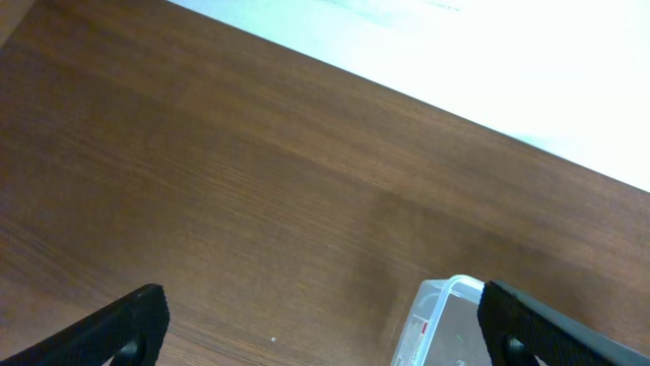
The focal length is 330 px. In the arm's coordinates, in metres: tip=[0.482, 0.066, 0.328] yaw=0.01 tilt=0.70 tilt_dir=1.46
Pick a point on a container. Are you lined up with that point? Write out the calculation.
Container: pixel (437, 315)
Going straight down, the gripper lands at: (296, 272)
Gap right in the picture ~ 0.140 m
Gap up in the picture ~ -0.038 m
Picture right, in the arm's axes = (cos(yaw), sin(yaw)) = (cos(0.01), sin(0.01)) = (1.000, 0.010)
Picture up, in the arm's axes = (-sin(yaw), cos(yaw)) = (-0.010, 1.000)
Move = gap right * picture right + gap up * picture up = 0.140 * (1.000, 0.010) + (-0.038) * (-0.010, 1.000) = (0.140, -0.037) m
Target = tip + move = (0.482, 0.066) + (0.140, -0.037) = (0.622, 0.029) m
Length of the move = sqrt(0.140**2 + (-0.037)**2) = 0.145 m
Lined up (within 0.02 m)? 0.145 >= 0.02, so no
